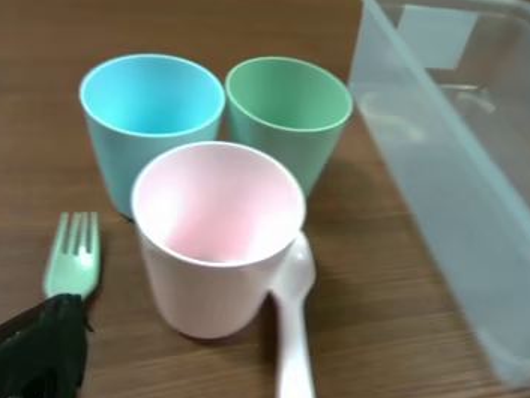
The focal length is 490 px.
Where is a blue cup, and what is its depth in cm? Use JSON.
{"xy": [152, 95], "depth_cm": 30.0}
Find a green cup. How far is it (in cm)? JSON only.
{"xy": [289, 99], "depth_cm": 33.2}
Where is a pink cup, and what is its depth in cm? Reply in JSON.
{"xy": [216, 195], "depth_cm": 25.0}
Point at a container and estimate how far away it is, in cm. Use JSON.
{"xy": [476, 83], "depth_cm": 51.0}
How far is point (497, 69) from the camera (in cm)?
49.7
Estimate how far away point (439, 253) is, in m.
0.325
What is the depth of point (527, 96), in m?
0.470
